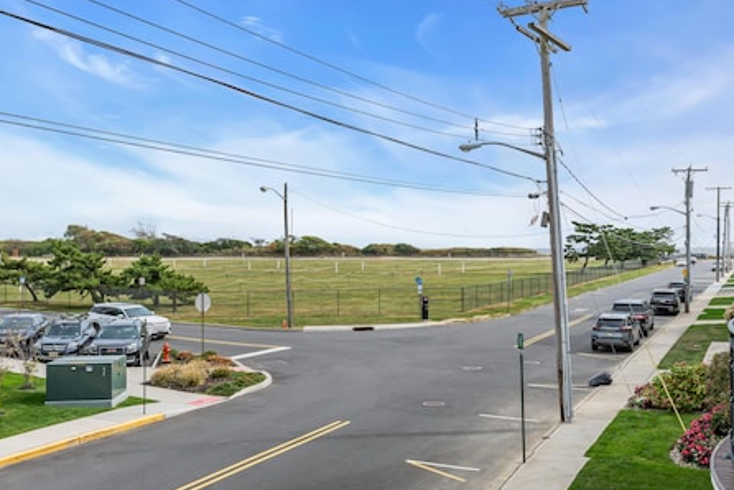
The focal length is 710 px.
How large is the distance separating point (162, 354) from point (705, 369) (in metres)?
18.7

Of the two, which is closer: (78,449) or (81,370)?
(78,449)

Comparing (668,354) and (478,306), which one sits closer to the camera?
(668,354)

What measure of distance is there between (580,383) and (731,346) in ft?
56.7

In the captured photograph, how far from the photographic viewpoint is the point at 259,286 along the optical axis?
254ft

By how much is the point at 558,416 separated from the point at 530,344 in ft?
44.7

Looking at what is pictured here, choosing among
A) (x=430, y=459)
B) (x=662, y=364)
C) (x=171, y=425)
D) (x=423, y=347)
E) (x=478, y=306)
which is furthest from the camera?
(x=478, y=306)

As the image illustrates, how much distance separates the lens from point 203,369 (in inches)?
887

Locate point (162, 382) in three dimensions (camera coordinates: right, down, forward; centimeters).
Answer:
(-617, 417, 2201)

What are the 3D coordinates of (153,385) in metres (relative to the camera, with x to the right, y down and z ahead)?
(-6.41, 4.26, 21.98)

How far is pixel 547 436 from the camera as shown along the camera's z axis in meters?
15.7

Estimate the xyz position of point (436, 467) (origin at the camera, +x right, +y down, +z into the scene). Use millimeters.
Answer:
(1312, 4170, 13193)

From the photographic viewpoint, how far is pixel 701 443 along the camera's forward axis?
1275 centimetres

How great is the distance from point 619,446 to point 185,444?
903cm

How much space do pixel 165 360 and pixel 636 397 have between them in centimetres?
1631

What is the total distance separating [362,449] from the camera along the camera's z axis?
47.0ft

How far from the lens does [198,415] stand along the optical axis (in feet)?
59.7

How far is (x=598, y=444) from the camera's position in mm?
14589

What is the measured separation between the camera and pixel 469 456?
14032 millimetres

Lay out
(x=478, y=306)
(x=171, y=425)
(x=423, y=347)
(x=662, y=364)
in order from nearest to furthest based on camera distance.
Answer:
(x=171, y=425)
(x=662, y=364)
(x=423, y=347)
(x=478, y=306)

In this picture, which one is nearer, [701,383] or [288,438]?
[288,438]

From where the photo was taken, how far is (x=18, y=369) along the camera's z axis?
2466 centimetres

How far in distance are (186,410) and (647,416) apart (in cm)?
1160
